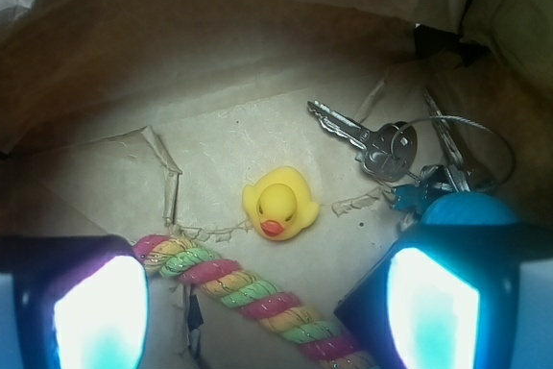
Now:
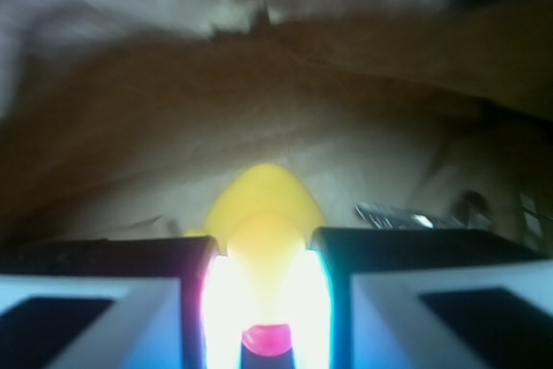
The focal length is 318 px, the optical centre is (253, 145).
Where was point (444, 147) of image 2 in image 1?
[385, 75]
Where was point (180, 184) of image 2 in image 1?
[166, 105]
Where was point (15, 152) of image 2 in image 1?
[34, 58]
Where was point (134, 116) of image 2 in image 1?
[128, 41]
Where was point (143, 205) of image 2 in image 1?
[135, 121]
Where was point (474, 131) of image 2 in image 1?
[410, 62]
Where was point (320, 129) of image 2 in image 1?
[282, 59]
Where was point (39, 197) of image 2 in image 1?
[48, 111]
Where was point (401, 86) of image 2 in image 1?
[349, 24]
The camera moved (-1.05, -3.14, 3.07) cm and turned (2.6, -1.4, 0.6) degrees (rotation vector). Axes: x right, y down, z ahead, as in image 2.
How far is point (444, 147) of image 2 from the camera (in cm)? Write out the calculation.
Match in image 1: (385, 75)
Lens distortion: too large to triangulate
Depth by eye ≈ 13.7 cm
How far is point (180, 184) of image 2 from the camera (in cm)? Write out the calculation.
Match in image 1: (166, 105)
Lens distortion: small
Corrected for the turn = (166, 105) rotated by (-2.6, 1.4, -0.6) degrees = (174, 121)
Disparity in y = 121 − 184 = -63 px
Pixels from centre = 121 − 145 = -24 px
Depth = (focal length × move down − pixels from centre × move ahead) / disparity = (318 × (-3.14) − (-24) × 3.07) / (-63) = (-998.52 − (-73.68)) / (-63) = -924.84 / (-63) = 14.7 cm
